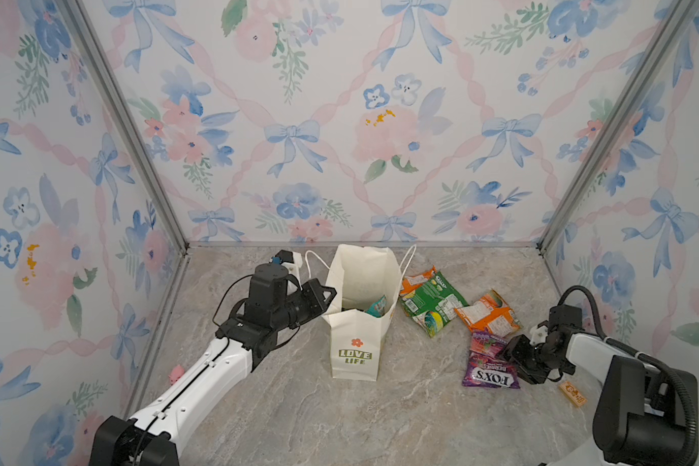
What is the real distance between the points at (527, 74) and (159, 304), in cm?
115.6
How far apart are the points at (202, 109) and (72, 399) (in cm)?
71.1
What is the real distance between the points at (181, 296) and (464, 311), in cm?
80.8
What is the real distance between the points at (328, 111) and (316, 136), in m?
0.07
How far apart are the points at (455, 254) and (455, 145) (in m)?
0.35
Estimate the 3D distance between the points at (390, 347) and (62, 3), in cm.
100.7
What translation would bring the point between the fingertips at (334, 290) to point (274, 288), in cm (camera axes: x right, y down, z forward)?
-9.6, -0.6, -19.1
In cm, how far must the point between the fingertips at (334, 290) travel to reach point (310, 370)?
25.5
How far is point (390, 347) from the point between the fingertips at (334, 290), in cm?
28.1
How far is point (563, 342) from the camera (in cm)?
70.9
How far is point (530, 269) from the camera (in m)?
1.18
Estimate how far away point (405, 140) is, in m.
1.00
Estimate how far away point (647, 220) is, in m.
0.85
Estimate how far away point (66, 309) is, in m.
0.73
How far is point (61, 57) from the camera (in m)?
0.74
